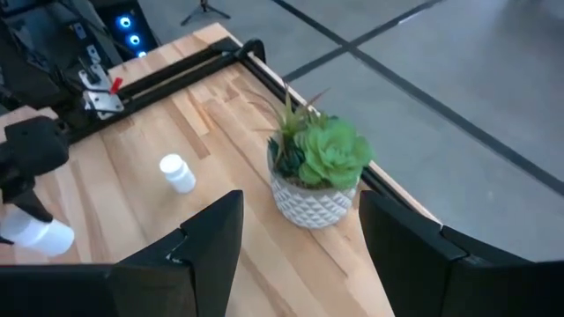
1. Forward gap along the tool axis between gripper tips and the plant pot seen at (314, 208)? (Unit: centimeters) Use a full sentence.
Moving straight along its axis, the tool tip reaches the level of the plant pot seen at (314, 208) after 24 cm.
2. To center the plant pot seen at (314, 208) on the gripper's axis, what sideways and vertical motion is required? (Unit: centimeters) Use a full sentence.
To line the gripper up with the plant pot seen at (314, 208) in its own frame, it should move 3 cm right and 14 cm down.
